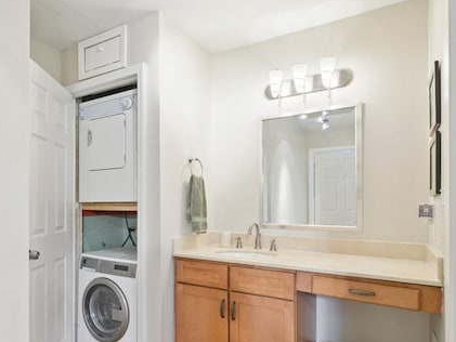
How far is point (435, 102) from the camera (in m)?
1.51
